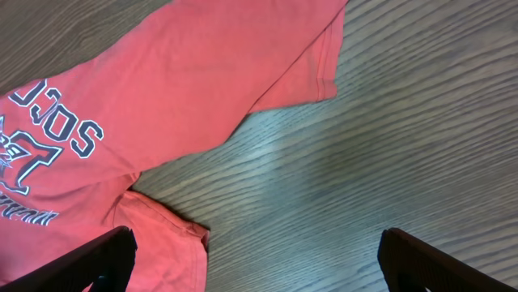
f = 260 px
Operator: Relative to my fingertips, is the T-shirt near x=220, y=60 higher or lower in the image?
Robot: Higher
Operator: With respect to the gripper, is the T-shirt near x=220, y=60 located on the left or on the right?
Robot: Left
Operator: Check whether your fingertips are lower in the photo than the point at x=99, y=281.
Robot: No
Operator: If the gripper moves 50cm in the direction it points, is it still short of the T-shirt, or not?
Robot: No
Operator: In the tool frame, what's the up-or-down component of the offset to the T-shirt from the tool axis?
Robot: 3.7cm up
